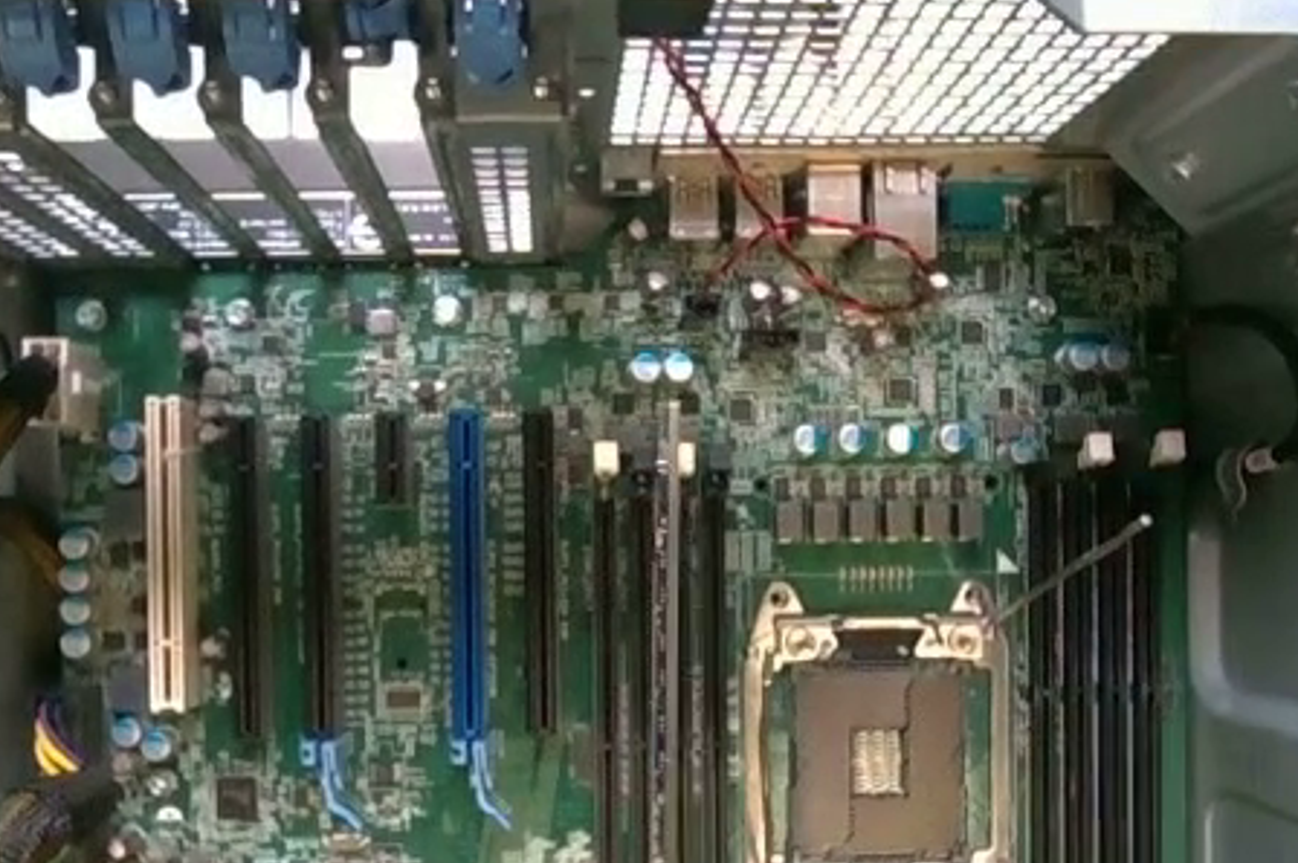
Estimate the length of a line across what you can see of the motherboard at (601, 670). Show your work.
True size ≈ 32.2 cm
Edge pixels: (65, 680), (1183, 661)
Apparent size = √((1183 − 65)² + (680 − 661)²) = 1118 px
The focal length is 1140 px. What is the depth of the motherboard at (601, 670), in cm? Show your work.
Depth = focal length × true size / apparent size = 1140 × 32.2 / 1118 = 32.8 cm
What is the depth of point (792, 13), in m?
0.218
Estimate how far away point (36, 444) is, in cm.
31.6
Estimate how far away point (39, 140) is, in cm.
22.2
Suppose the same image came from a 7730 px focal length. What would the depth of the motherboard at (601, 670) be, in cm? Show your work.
Depth = focal length × true size / apparent size = 7730 × 32.2 / 1118 = 222.6 cm
